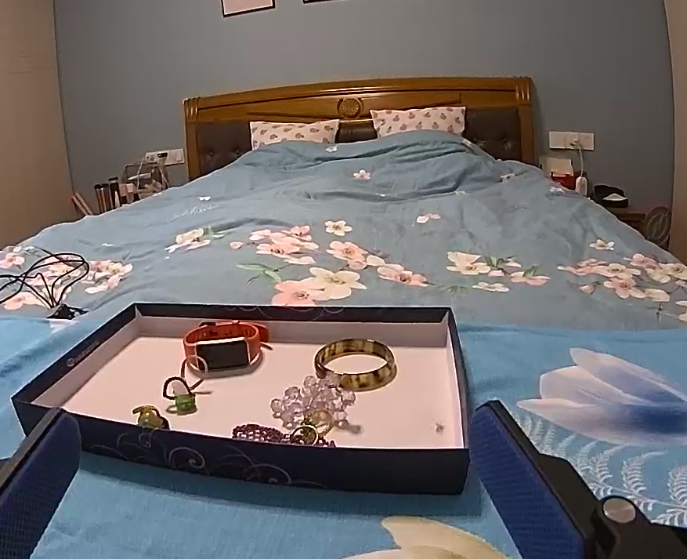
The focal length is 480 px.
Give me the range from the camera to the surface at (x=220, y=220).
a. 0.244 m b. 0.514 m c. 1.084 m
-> c
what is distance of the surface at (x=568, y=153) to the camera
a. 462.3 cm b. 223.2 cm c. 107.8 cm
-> b
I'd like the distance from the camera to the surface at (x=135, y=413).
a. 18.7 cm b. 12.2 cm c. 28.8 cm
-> c
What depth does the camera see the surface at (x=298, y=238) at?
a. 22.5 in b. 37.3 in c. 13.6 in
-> b
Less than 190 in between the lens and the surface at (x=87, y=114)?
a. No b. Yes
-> b
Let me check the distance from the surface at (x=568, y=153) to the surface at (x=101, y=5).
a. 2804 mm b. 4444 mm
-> a
